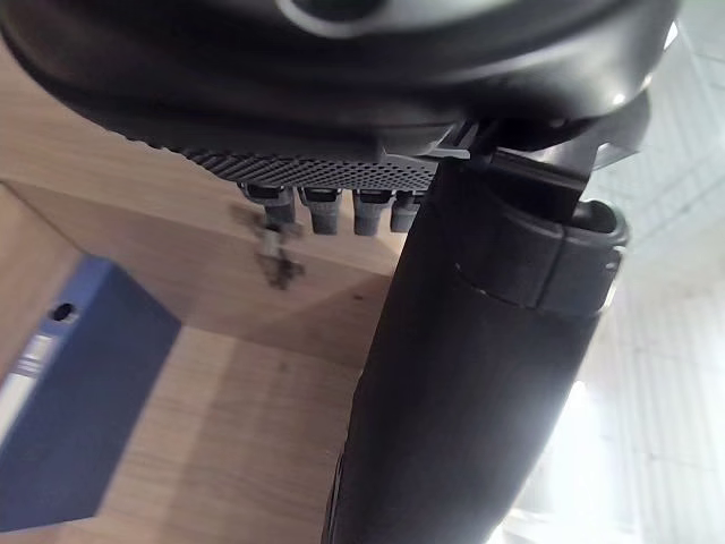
Query: Give the range difference of point (136, 504) relative to point (606, 239). I need it in inches. Answer in JSON.
Result: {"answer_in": 15.2}
Query: Estimate the camera's range to point (387, 474). I need it in inches. Answer in JSON.
Result: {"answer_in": 2.5}
Query: Depth order question: does point (30, 230) come after point (542, 354) going away from the camera? Answer in JSON.
Result: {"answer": true}
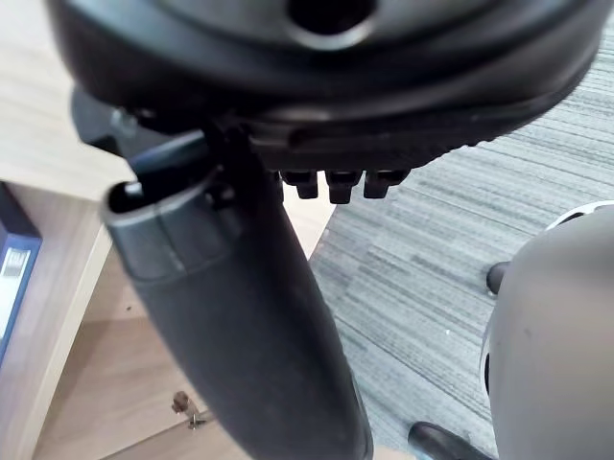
Query: Give the range difference of point (12, 400) relative to point (124, 229). I need it in inches. Answer in JSON.
Result: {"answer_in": 13.1}
Query: Estimate the camera's range to point (224, 218). I need it in inches. Answer in JSON.
Result: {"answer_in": 2.0}
Query: Depth order question: does point (41, 139) come after point (12, 44) going away from the camera? Answer in JSON.
Result: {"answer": true}
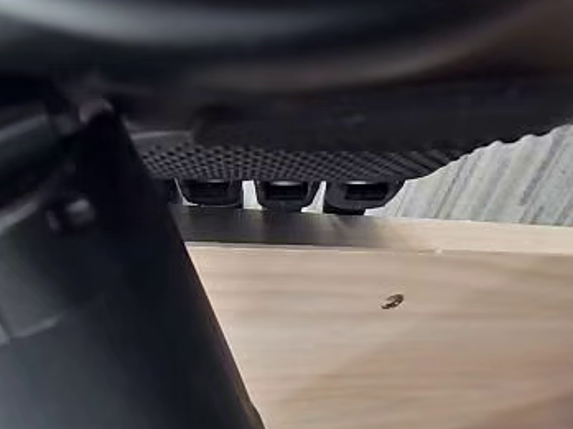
Query: Give the range difference of point (476, 293) relative to point (267, 283). I need it in inches. Answer in JSON.
Result: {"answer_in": 1.6}
Query: Estimate the camera's range to point (468, 341). I need it in inches. Answer in JSON.
Result: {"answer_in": 8.5}
Query: Depth order question: does point (376, 86) come after point (484, 316) going away from the camera? Answer in JSON.
Result: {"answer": false}
